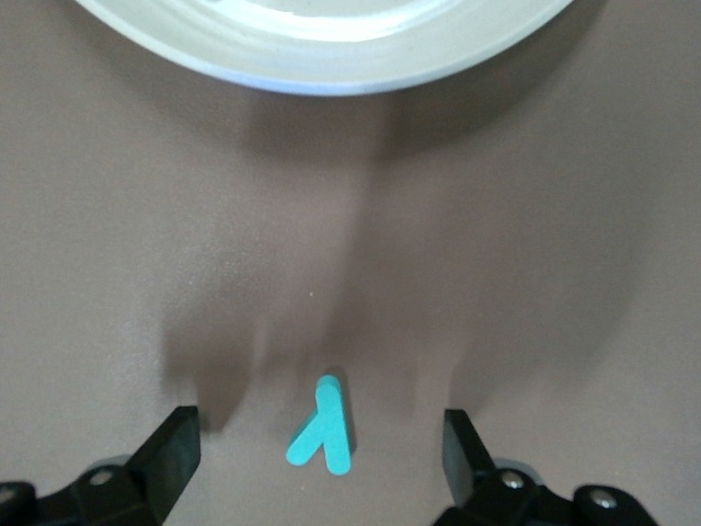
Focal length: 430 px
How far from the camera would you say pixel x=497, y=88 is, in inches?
Maybe 5.5 in.
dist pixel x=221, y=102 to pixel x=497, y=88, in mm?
Looks like 91 mm.
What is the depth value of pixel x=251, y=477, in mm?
Around 158 mm.
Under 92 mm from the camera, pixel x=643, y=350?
no
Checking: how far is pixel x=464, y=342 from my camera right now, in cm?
About 15.3 cm from the camera.
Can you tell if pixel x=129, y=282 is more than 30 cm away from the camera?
no
